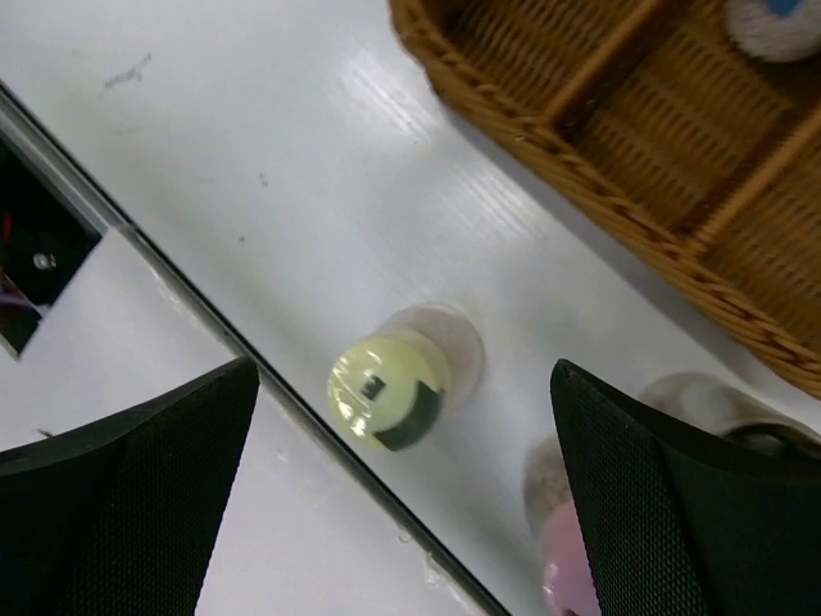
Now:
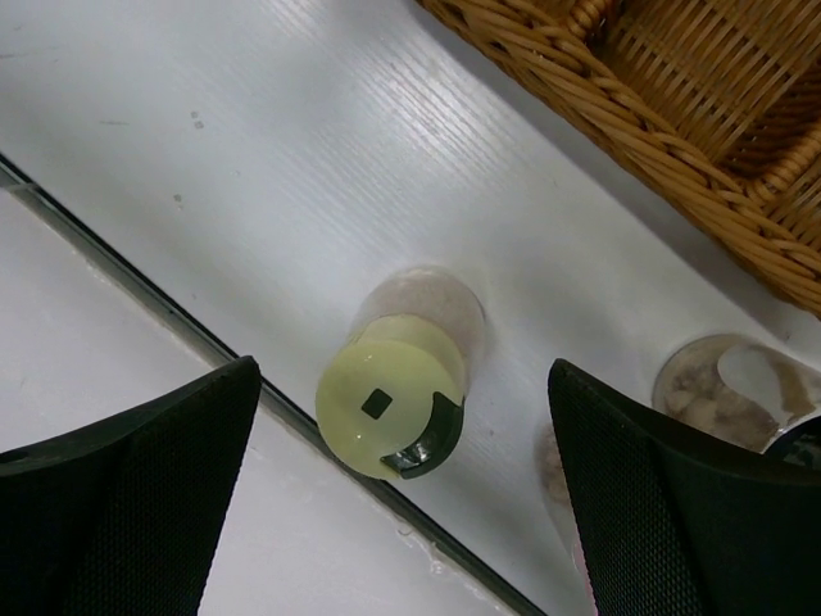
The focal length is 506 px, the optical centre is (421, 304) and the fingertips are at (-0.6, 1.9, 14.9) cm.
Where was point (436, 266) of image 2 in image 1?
[445, 303]
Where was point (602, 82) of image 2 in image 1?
[566, 158]
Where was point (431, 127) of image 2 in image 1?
[450, 196]
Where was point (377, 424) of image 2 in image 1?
[372, 404]
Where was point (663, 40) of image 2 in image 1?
[630, 128]
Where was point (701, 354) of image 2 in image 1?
[672, 389]
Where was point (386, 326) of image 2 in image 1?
[390, 334]
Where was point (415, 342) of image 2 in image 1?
[408, 343]
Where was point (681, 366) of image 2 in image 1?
[655, 396]
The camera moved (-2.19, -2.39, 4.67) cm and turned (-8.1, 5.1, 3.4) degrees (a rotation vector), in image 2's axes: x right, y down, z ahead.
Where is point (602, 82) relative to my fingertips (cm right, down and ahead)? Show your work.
Same point in image 1: (566, 158)
Lens distortion: small
Without the rotation = (566, 158) rotated by (8.1, -5.1, -3.4) degrees = (513, 73)
Shift in x = 513 − 602 = -89 px
Pixels from centre = 513 − 421 = 92 px
Depth = (focal length × move right − pixels from centre × move ahead) ÷ shift = (506 × (-2.19) − 92 × 4.67) ÷ (-89) = (-1108.14 − 429.64) ÷ (-89) = -1537.78 ÷ (-89) = 17.3 cm
Right of the camera = (x − centre x) × depth ÷ focal length = (602 − 421) × 17.3 ÷ 506 = 6.2 cm
Down from the camera = (y − centre y) × depth ÷ focal length = (82 − 304) × 17.3 ÷ 506 = -7.6 cm
From the fingertips = (right, down, depth) − fingertips = (6.2, -7.6, 17.3) − (-0.6, 1.9, 14.9) = (6.8, -9.5, 2.4) cm
Between the fingers? no
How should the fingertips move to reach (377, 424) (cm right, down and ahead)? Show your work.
Same point in image 1: (372, 404)
Lens distortion: small
Without the rotation = (372, 404) rotated by (8.1, -5.1, -3.4) degrees = (331, 336)
Shift in y = 336 − 424 = -88 px
Pixels from centre = 336 − 304 = 32 px
Depth = (focal length × move down − pixels from centre × move ahead) ÷ shift = (506 × (-2.39) − 32 × 4.67) ÷ (-88) = (-1209.34 − 149.44) ÷ (-88) = -1358.78 ÷ (-88) = 15.4 cm
Right of the camera = (x − centre x) × depth ÷ focal length = (377 − 421) × 15.4 ÷ 506 = -1.3 cm
Down from the camera = (y − centre y) × depth ÷ focal length = (424 − 304) × 15.4 ÷ 506 = 3.7 cm
From the fingertips = (right, down, depth) − fingertips = (-1.3, 3.7, 15.4) − (-0.6, 1.9, 14.9) = (-0.7, 1.8, 0.5) cm
Between the fingers? maybe
